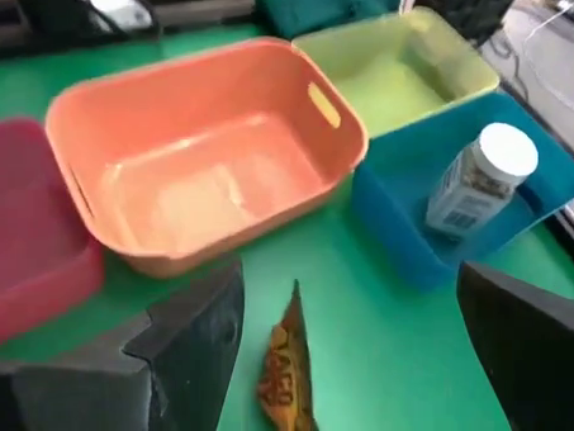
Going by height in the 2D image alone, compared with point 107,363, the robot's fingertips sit higher.
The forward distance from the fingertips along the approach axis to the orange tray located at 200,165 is 26 cm.
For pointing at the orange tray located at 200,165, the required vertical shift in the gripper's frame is down.
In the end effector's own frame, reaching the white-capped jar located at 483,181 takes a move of 11 cm right, 3 cm down and 19 cm forward.
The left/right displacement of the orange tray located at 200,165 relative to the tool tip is 11 cm left.
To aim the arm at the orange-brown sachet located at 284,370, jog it 3 cm left and 10 cm down.
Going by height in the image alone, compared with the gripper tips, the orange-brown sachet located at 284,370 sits lower.
